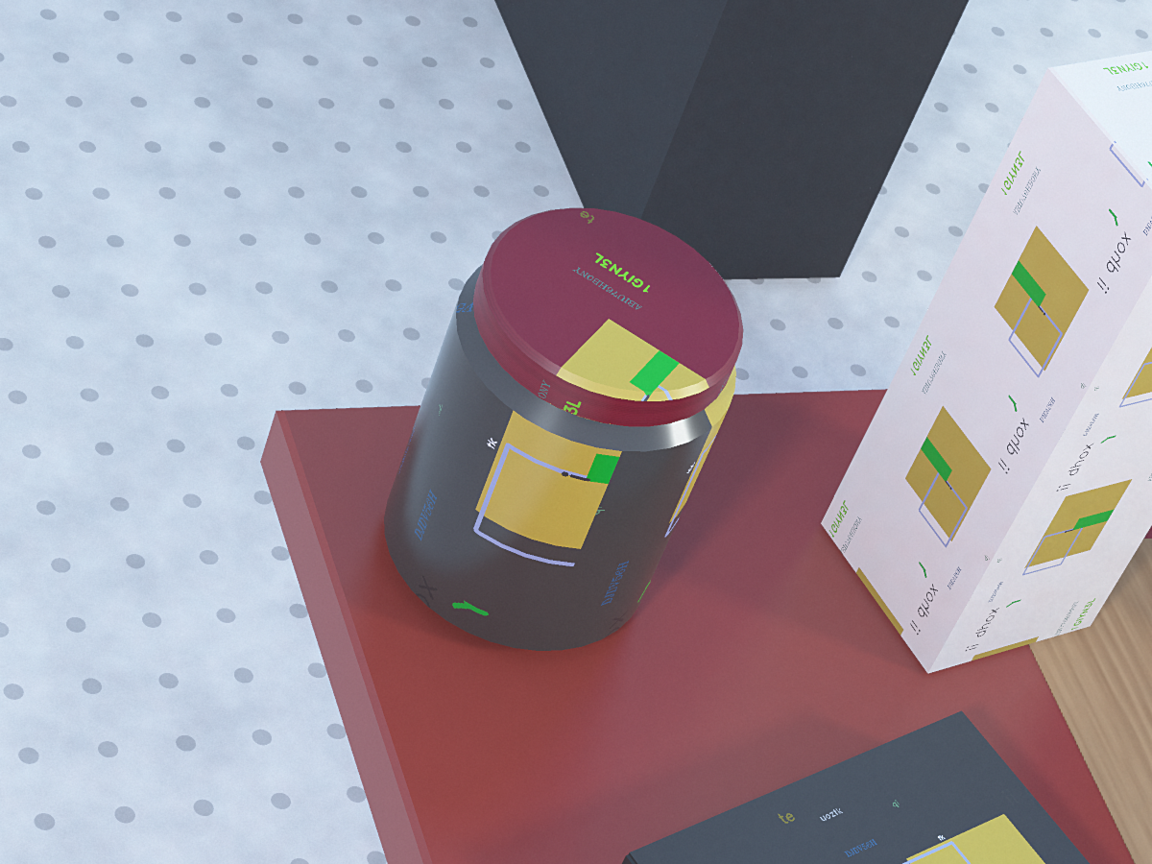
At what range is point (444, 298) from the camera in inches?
82.97

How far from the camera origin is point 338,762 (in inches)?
71.22

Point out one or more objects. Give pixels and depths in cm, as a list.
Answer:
- jar (563, 428): 92.0 cm

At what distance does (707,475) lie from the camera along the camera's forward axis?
3.519ft

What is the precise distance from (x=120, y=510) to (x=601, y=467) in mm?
1010

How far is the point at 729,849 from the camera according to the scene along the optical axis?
93.1cm

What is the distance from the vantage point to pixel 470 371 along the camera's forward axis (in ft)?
3.054

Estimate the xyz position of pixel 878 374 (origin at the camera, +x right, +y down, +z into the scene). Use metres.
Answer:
(0.211, -0.040, 2.177)

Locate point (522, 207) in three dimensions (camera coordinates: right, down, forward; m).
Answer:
(-0.037, -0.157, 2.194)

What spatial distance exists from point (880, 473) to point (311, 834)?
31.61 inches

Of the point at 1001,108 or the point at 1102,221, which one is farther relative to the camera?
the point at 1001,108

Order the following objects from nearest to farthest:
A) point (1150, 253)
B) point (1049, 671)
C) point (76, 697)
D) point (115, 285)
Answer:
point (1150, 253) < point (1049, 671) < point (76, 697) < point (115, 285)

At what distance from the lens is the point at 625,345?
3.036ft

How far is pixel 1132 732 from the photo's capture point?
104.4 cm

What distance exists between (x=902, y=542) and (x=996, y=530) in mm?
50

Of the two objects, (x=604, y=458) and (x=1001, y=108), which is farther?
(x=1001, y=108)

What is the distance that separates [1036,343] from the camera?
37.68 inches

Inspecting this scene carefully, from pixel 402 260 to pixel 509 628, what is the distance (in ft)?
3.806
